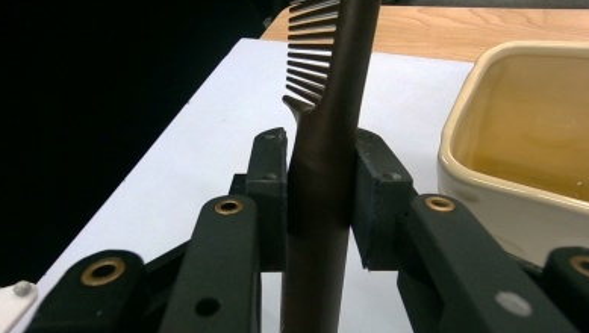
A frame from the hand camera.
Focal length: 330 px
When you look at this photo, can you tell me which of the two, point x=385, y=93 or the cream tub at x=533, y=133, is positioned farther away from the camera that took it?
Answer: point x=385, y=93
So which is further, point x=380, y=79 or point x=270, y=84?
Answer: point x=270, y=84
Taking depth into account, what's the distance between point x=385, y=93 and the cream tub at x=533, y=133 in centimetres?
Answer: about 14.2cm
How far is point x=244, y=59 away from point x=188, y=218 in centimetres?
Answer: about 22.1cm
Where along the depth axis is point x=492, y=85, counting from the camera in centimetres?
Answer: about 17.4cm
I need to know: is point x=244, y=59 nearer the camera than point x=517, y=64 is? Reply YES or NO.
Answer: NO
Point x=188, y=218 — depth in centimetres?
Answer: about 32.3cm
Measure the straight-line distance from point x=517, y=64 to point x=492, y=85. Report lengths in centimetres.
Answer: about 1.5cm
